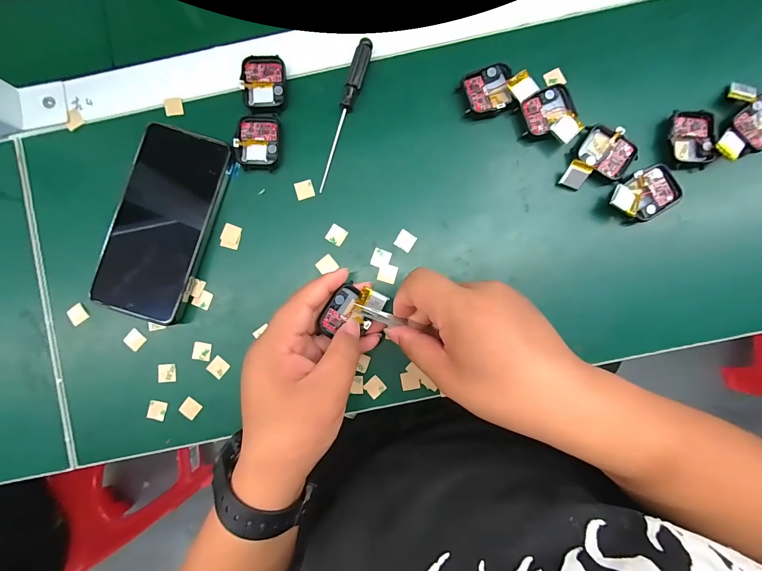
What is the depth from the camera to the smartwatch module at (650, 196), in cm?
26.8
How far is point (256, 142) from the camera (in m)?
0.28
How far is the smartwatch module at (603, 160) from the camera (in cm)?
27.3
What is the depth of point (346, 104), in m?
0.27
